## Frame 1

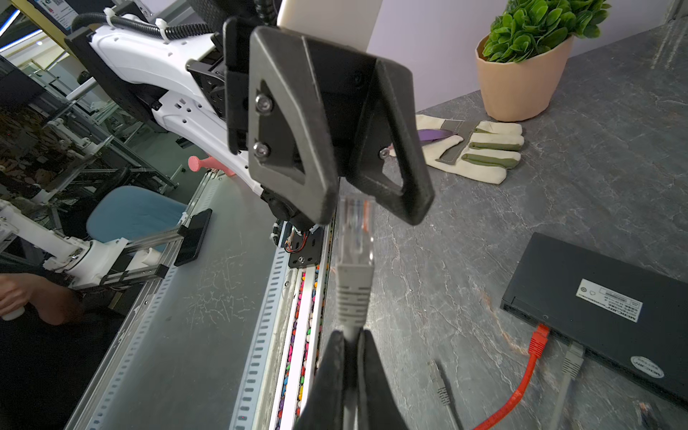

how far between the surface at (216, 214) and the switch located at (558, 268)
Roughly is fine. ~0.79m.
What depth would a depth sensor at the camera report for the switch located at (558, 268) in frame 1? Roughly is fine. ~0.29m.
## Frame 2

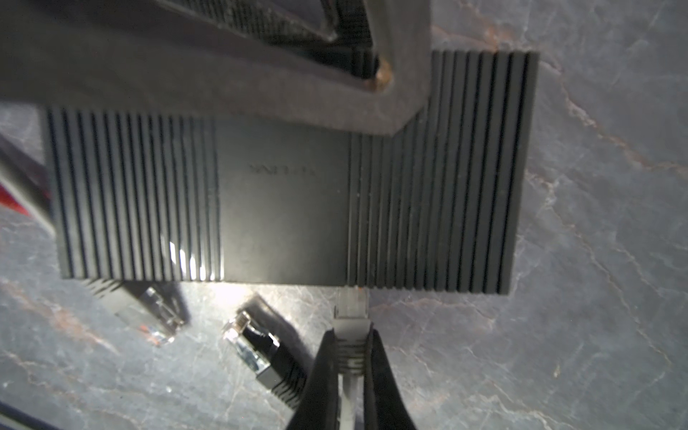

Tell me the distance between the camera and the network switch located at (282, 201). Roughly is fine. ~0.07m.
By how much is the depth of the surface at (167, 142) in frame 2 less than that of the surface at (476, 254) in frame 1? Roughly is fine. 0.29m.
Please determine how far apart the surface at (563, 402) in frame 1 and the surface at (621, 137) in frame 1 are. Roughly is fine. ~0.37m.
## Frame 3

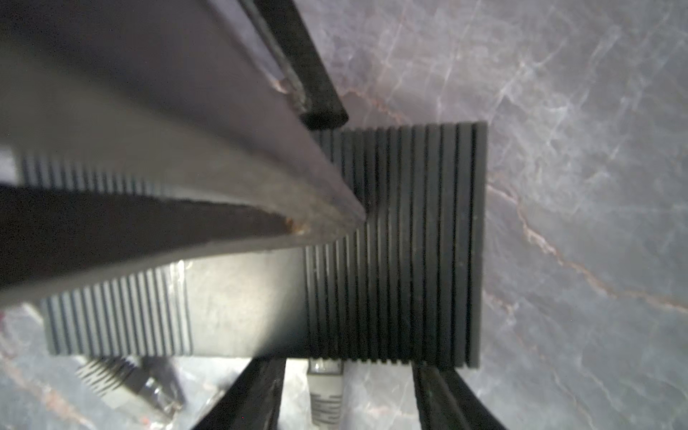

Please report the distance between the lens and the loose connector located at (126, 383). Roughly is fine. ~0.11m.
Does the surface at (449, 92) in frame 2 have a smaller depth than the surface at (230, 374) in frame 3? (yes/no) Yes.
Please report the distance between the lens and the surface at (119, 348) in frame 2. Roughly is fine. ~0.11m.
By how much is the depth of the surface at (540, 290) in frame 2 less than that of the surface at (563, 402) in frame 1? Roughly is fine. 0.14m.
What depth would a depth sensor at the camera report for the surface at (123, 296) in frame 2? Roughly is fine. ~0.10m.
